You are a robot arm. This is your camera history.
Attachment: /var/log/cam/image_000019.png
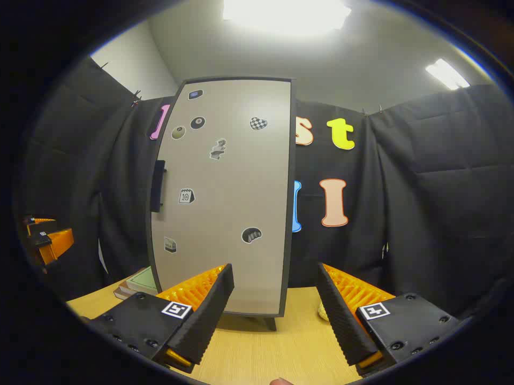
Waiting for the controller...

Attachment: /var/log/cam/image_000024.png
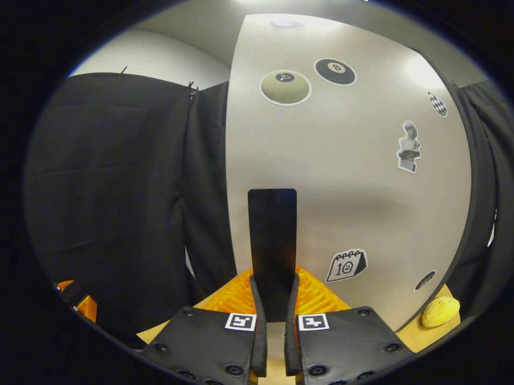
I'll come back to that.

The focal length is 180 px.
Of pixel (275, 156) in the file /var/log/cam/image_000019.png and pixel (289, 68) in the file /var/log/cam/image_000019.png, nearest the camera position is pixel (275, 156) in the file /var/log/cam/image_000019.png.
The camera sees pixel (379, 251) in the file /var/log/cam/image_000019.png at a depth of 0.683 m.
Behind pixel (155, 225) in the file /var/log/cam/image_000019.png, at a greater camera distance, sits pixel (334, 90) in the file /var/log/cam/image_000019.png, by 1.126 m.
